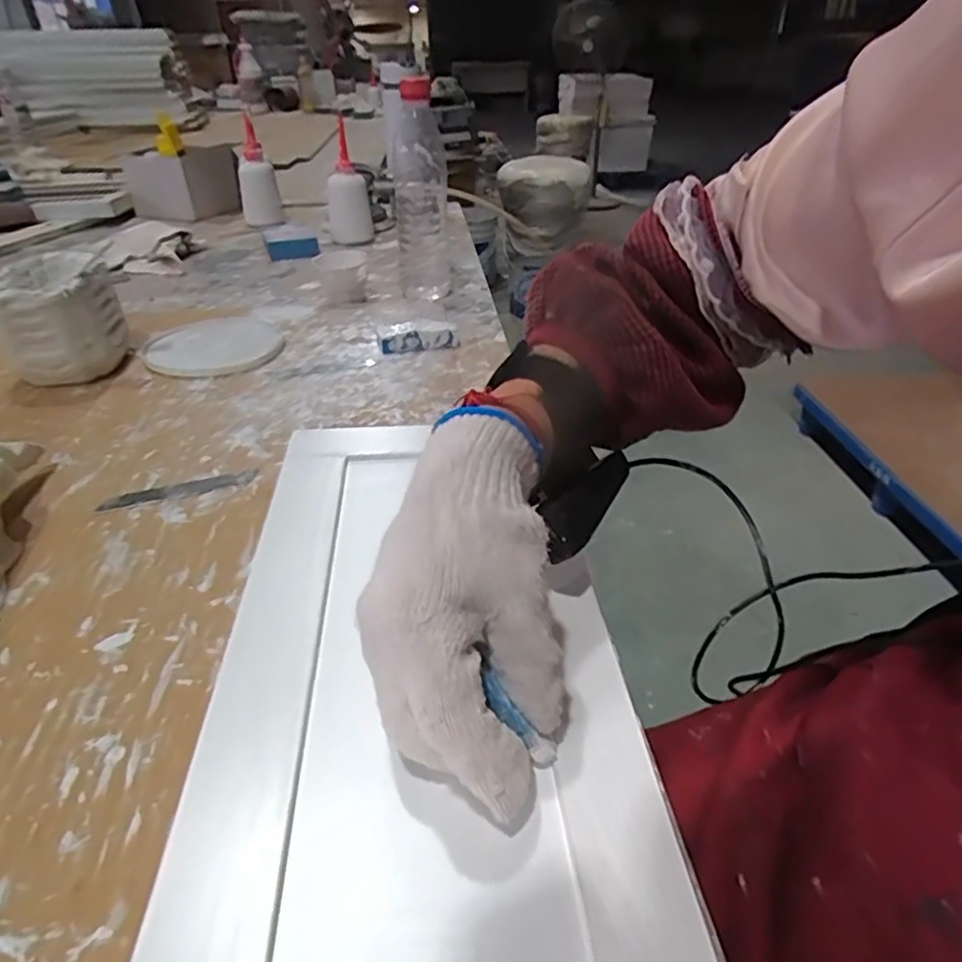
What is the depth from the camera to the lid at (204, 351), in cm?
62.6
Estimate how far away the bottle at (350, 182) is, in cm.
96.4
